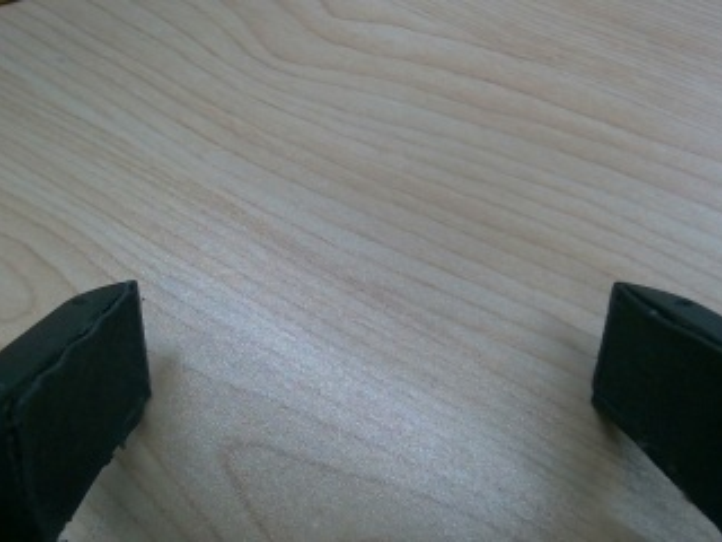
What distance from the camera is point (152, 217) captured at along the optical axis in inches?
4.46

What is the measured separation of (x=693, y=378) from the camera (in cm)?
7.1

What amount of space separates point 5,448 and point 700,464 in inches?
3.55

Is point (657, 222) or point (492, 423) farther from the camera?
point (657, 222)

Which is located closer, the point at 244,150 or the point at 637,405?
the point at 637,405

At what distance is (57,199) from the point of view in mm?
114

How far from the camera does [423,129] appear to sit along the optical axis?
12.9 centimetres

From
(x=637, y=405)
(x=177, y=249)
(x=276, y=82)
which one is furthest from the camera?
(x=276, y=82)

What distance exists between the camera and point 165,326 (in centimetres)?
10.2

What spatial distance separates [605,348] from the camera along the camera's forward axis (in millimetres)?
87

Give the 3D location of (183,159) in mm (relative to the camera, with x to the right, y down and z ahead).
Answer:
(-45, -28, 121)

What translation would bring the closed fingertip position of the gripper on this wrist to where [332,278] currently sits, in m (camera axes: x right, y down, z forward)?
(-0.008, -0.007, -0.004)

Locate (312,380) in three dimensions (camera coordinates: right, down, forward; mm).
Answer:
(-10, 22, 99)

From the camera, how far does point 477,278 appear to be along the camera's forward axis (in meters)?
0.111

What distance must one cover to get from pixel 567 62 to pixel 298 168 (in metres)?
0.084

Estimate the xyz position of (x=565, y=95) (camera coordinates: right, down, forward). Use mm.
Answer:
(56, -48, 138)

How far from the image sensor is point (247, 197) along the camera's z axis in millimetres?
117

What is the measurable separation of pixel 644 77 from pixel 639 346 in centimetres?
9.7

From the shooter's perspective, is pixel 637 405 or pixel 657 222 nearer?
pixel 637 405

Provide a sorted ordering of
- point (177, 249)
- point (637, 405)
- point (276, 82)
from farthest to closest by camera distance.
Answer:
point (276, 82), point (177, 249), point (637, 405)

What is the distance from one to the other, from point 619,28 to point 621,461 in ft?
0.412

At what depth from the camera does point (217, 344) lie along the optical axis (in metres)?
0.101

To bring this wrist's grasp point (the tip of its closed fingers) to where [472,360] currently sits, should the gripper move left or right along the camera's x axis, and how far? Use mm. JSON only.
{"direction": "right", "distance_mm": 22}

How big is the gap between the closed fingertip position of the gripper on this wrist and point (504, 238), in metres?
0.036

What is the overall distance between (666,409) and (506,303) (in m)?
0.038

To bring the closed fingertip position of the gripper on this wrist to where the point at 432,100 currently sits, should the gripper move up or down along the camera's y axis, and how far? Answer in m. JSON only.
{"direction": "up", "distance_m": 0.055}
